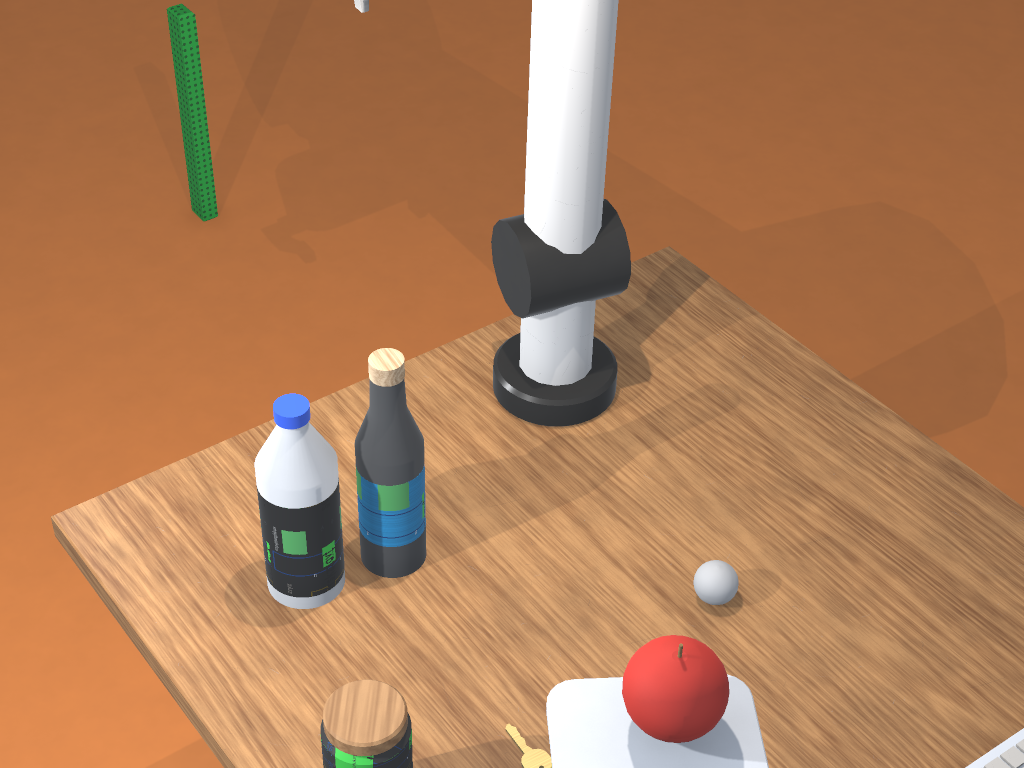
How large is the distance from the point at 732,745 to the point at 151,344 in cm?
191.0

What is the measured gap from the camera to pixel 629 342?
1774mm

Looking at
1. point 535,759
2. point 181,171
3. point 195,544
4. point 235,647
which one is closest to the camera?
point 535,759

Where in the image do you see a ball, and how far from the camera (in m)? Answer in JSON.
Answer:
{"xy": [716, 582], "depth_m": 1.464}

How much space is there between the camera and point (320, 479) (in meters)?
1.390

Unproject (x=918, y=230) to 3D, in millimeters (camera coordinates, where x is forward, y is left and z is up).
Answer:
(3067, -747, 282)

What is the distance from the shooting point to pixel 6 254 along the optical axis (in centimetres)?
295.5

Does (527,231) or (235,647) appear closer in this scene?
(235,647)

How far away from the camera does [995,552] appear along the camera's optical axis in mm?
1547

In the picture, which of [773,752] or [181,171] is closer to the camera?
[773,752]

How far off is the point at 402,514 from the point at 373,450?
0.245 ft

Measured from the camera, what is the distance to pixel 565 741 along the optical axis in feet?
3.384

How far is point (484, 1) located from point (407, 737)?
2.709 meters

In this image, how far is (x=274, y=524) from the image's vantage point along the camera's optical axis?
1.416m

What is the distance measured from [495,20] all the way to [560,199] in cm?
222.1

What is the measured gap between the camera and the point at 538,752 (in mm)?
1359

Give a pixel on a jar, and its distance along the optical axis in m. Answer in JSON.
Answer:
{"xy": [366, 727], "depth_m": 1.229}

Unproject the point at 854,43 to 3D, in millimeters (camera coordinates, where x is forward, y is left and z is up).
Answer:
(3601, -739, 734)

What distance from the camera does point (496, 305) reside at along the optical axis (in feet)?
9.416
